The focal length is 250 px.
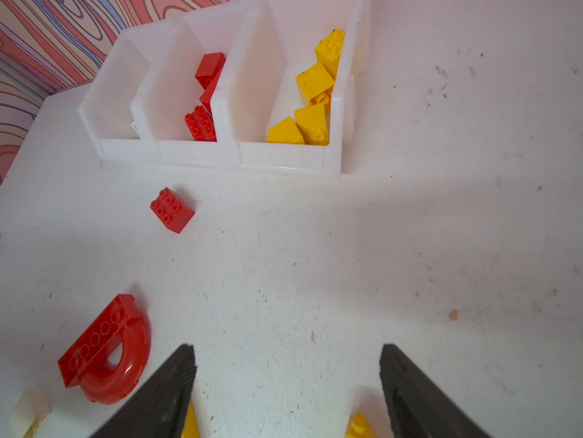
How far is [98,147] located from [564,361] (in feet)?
1.744

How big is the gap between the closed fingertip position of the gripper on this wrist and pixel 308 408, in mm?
140

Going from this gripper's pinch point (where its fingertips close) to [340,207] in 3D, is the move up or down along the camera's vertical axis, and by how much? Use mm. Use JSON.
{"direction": "up", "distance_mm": 62}

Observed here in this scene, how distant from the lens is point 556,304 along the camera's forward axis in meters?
0.175

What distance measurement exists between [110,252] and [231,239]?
192 millimetres

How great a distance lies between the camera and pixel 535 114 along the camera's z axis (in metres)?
0.220

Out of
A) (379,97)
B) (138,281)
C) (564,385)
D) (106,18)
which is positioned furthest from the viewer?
(106,18)

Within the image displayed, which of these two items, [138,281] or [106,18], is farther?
[106,18]

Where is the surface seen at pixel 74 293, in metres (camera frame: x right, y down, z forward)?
(-0.297, 0.095, 0.328)

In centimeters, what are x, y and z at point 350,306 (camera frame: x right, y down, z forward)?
(5.1, 7.1, 21.4)

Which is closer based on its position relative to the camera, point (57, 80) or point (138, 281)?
point (138, 281)

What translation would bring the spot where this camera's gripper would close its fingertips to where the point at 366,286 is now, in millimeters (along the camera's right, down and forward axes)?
(67, 5, 121)

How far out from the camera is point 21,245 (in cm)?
40.4

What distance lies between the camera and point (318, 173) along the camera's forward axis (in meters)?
0.234

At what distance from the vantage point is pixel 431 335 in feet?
0.624

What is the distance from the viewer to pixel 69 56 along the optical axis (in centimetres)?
52.4

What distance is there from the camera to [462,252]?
0.203 meters

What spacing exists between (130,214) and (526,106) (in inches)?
18.30

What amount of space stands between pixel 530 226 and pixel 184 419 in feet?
0.835

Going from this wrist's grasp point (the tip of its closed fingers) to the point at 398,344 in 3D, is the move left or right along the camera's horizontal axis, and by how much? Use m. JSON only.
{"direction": "right", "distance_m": 0.085}

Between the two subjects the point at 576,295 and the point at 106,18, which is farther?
the point at 106,18

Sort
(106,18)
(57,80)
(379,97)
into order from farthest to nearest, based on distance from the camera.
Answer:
(57,80) → (106,18) → (379,97)

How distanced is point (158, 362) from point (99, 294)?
0.133 m

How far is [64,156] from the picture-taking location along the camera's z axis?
1.501 feet

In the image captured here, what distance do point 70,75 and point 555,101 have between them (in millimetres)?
863

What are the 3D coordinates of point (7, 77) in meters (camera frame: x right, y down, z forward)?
(-0.657, -0.305, 0.547)

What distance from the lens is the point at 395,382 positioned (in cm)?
8.4
